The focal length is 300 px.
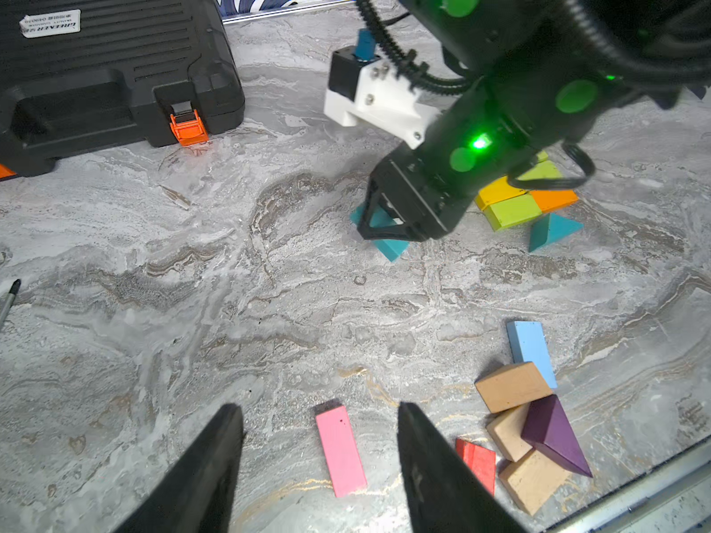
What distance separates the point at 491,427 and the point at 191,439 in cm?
27.7

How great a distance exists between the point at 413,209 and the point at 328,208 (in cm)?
15.6

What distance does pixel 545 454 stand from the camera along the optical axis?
0.947ft

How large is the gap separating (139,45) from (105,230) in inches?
8.27

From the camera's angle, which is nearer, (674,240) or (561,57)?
(561,57)

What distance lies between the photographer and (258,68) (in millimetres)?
432

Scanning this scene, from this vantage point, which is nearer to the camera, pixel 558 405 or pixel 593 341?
pixel 558 405

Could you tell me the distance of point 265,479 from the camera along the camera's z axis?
265 mm

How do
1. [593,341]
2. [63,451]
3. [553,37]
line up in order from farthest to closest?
[593,341] > [63,451] > [553,37]

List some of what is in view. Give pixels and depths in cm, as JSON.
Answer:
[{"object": "pink block", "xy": [339, 449], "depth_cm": 27.0}]

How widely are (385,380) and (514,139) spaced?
22.5 centimetres

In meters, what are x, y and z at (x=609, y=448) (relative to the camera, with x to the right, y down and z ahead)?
(0.236, 0.160, 0.320)

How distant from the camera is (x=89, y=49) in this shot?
0.303 m

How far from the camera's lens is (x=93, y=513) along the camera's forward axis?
9.24 inches

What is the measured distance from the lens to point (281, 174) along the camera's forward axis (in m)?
0.374

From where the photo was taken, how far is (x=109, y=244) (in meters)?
0.309

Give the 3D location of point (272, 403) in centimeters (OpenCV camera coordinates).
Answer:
(-8.1, 12.3, 28.5)

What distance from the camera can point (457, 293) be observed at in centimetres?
35.3
